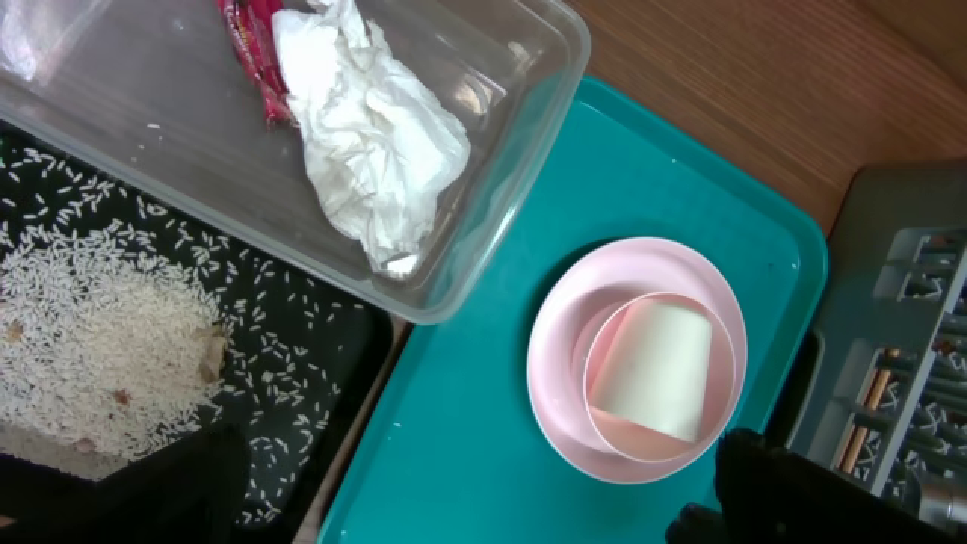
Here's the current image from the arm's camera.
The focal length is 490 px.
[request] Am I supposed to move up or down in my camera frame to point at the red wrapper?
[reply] up
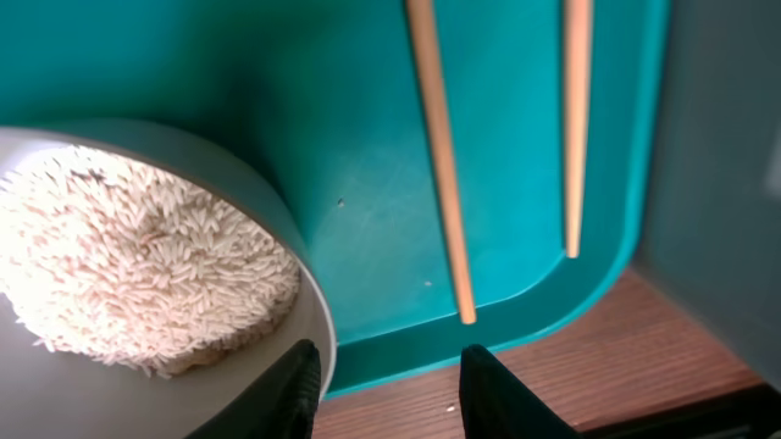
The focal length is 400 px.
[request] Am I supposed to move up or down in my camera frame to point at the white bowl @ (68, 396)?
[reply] down
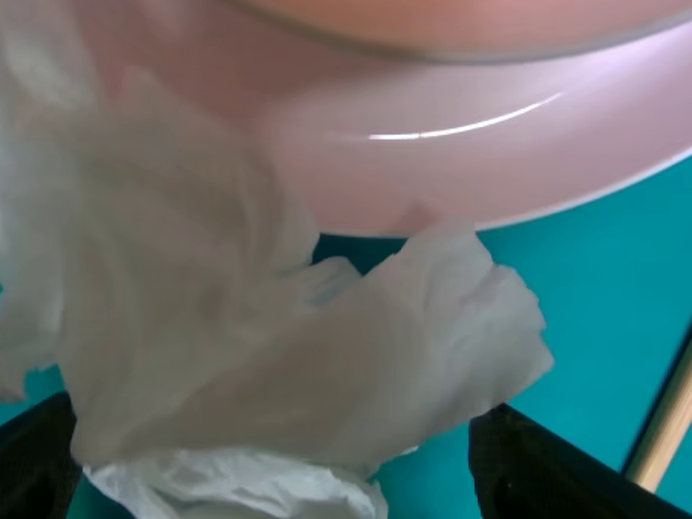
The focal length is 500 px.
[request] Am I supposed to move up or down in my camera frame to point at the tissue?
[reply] up
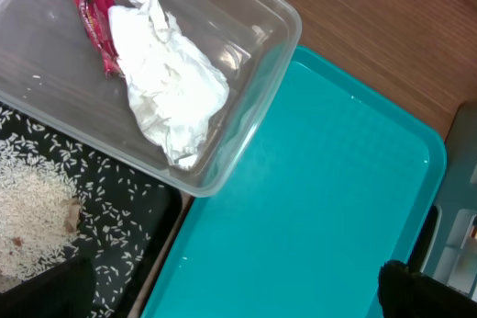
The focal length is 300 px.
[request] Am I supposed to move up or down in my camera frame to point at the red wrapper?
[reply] up
